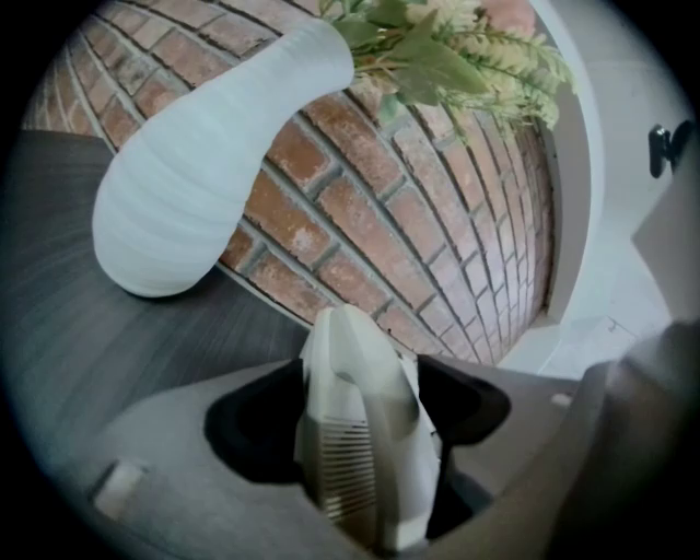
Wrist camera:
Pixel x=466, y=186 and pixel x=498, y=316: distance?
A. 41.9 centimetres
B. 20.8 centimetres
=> A
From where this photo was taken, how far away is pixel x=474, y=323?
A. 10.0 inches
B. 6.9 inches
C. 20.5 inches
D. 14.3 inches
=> D
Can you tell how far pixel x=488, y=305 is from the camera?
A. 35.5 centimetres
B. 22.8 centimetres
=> A
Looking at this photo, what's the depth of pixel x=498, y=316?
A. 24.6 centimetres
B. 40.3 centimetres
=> B
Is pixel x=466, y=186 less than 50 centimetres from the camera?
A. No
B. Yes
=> B
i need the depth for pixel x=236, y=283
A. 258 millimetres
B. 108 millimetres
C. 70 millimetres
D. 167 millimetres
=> D
